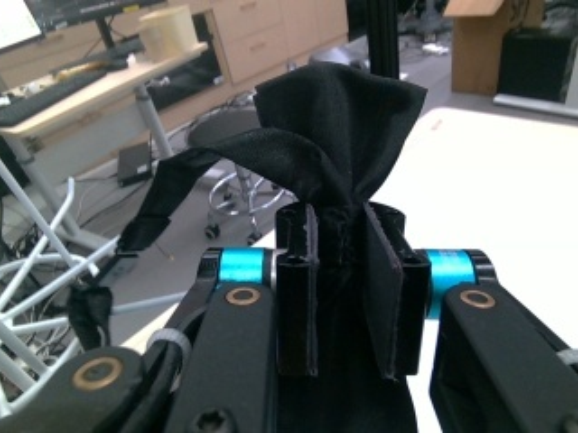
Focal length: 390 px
Operator: The spot at 71,148 is how far from the camera? Report lengths in meters. Just the number.
Robot: 1.62
Operator: Please estimate how far the spot at 96,150 lies from the spot at 230,128. Report lengths in meters. Just the number.
Robot: 0.73
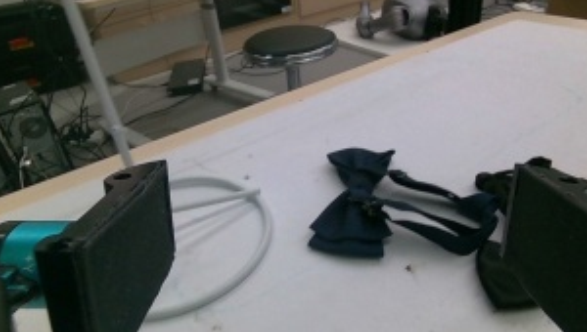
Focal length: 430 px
Operator: The spot at 460,161 is how far from the camera? Report lengths in meters. Just the number.
Robot: 0.34
Operator: Please estimate how far the spot at 261,84 lies from the spot at 231,274. Report lengths in meters. Just the number.
Robot: 1.91
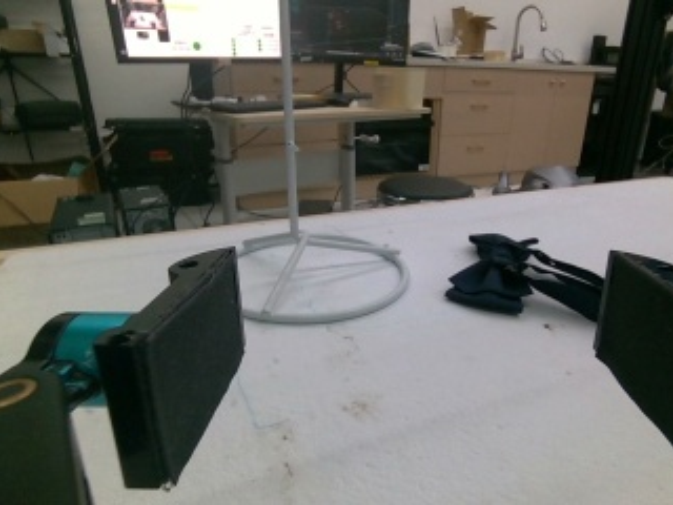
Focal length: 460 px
Operator: The spot at 417,146 is how far from the camera? Report lengths in meters. Just the number.
Robot: 2.94
Operator: Please estimate how far the spot at 179,133 lies from the spot at 373,108. Report lengths in meters. Just the number.
Robot: 1.36
